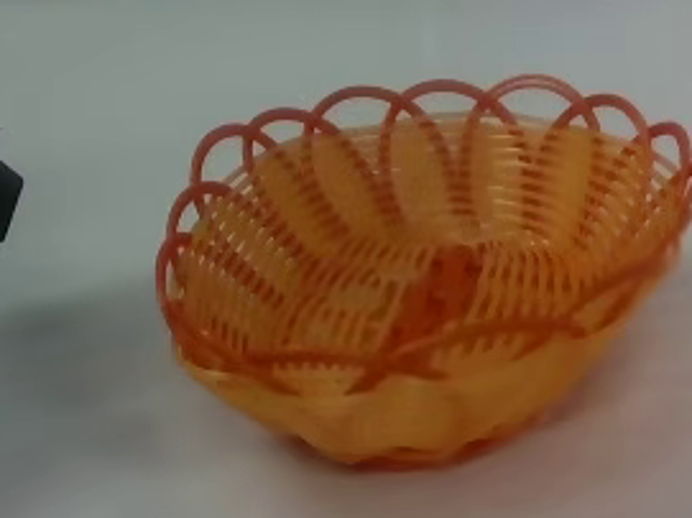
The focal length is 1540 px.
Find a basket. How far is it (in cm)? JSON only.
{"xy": [404, 269], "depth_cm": 46.7}
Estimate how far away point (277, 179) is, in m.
0.478
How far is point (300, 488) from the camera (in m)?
0.390
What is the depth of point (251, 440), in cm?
41.5
